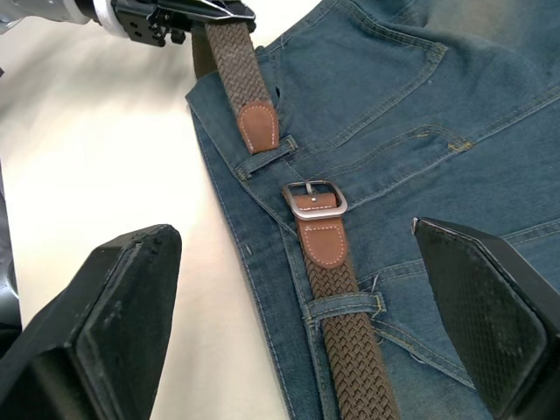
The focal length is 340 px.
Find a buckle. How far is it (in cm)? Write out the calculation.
Pixel: (339, 210)
Endpoints: (288, 202), (344, 197)
Span in the image = √((344 − 288)² + (202 − 197)²) = 56 px
Real span ≈ 4.0 cm
Distance = focal length × real span ÷ span in the image = 340 × 4.0 ÷ 56 = 24.3 cm
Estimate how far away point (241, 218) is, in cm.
26.1
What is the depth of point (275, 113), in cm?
26.9
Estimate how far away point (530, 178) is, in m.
0.27
